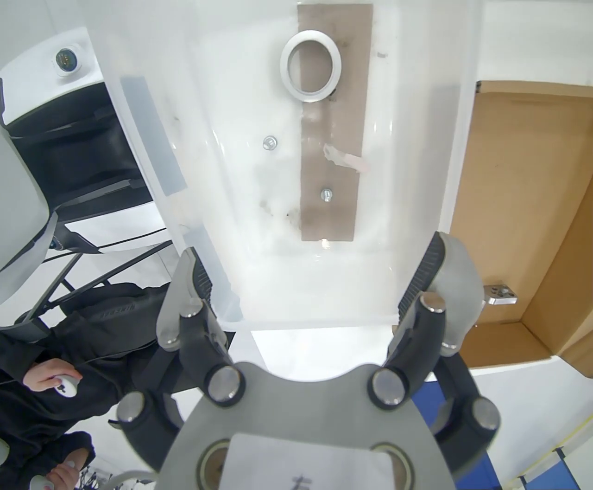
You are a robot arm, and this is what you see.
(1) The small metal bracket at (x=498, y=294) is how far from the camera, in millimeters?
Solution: 280 millimeters
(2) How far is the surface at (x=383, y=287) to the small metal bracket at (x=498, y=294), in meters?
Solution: 0.144 meters
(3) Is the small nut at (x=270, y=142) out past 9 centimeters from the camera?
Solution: yes
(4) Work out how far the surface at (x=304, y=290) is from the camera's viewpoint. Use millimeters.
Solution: 305 millimeters
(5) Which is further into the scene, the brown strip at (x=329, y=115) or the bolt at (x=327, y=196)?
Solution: the bolt
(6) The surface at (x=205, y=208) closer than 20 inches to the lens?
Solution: yes
